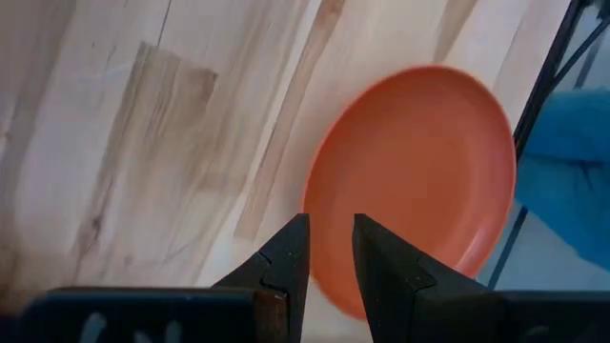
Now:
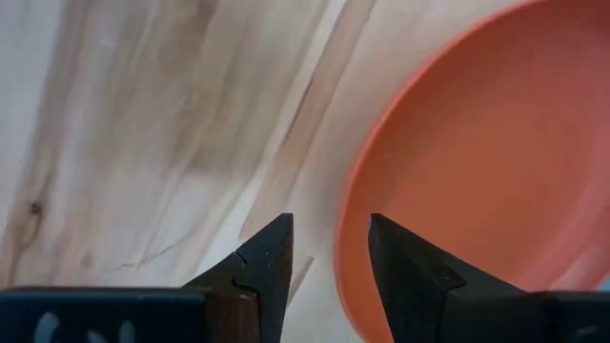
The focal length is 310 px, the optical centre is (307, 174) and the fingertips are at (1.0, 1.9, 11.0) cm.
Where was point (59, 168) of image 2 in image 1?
[113, 191]
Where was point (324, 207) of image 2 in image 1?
[291, 211]
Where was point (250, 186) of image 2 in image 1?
[239, 198]
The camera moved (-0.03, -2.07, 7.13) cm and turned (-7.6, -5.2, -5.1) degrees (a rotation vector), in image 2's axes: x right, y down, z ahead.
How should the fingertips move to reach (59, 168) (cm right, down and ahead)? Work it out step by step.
Match in image 1: (113, 191)
Lens distortion: small
Without the rotation = (113, 191) rotated by (7.6, 5.2, 5.1) degrees = (150, 135)
Shift in x = 150 - 59 = 91 px
Pixels from centre = 150 - 307 = -157 px
Depth = (focal length * move right - pixels from centre * move ahead) / shift = (310 * (-0.03) - (-157) * 7.13) / 91 = (-9.3 - (-1119.41)) / 91 = 1110.11 / 91 = 12.2 cm
Right of the camera = (x - centre x) * depth / focal length = (59 - 307) * 12.2 / 310 = -9.8 cm
Down from the camera = (y - centre y) * depth / focal length = (168 - 174) * 12.2 / 310 = -0.2 cm
From the fingertips = (right, down, depth) - fingertips = (-9.8, -0.2, 12.2) - (1.0, 1.9, 11.0) = (-10.8, -2.1, 1.2) cm
Between the fingers? no
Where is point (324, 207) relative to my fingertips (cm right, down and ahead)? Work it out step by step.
Match in image 1: (291, 211)
Lens distortion: small
Without the rotation = (291, 211) rotated by (7.6, 5.2, 5.1) degrees = (318, 169)
Shift in y = 169 - 207 = -38 px
Pixels from centre = 169 - 174 = -5 px
Depth = (focal length * move down - pixels from centre * move ahead) / shift = (310 * (-2.07) - (-5) * 7.13) / (-38) = (-641.7 - (-35.65)) / (-38) = -606.05 / (-38) = 15.9 cm
Right of the camera = (x - centre x) * depth / focal length = (324 - 307) * 15.9 / 310 = 0.9 cm
Down from the camera = (y - centre y) * depth / focal length = (207 - 174) * 15.9 / 310 = 1.7 cm
From the fingertips = (right, down, depth) - fingertips = (0.9, 1.7, 15.9) - (1.0, 1.9, 11.0) = (-0.1, -0.2, 4.9) cm
Between the fingers? no
